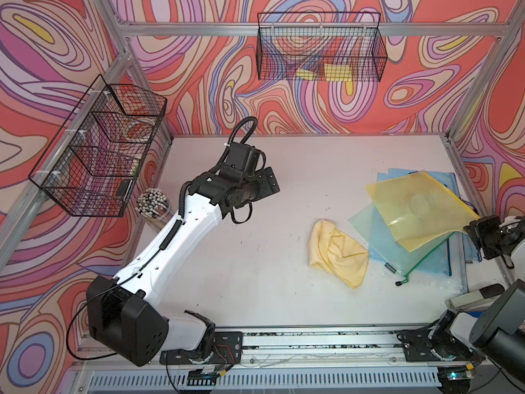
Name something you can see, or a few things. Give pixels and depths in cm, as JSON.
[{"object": "grey stapler", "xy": [482, 296], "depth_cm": 78.6}]
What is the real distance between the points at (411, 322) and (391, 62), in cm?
81.2
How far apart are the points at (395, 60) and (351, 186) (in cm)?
46.2
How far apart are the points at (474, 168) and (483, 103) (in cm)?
24.5
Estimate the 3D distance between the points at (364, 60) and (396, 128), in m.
0.363
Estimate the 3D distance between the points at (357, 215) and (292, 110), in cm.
48.3
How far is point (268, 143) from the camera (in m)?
1.252
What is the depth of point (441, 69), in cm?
104.8
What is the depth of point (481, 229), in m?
0.751
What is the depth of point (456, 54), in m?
1.003
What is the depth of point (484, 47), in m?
0.972
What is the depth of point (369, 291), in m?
0.850
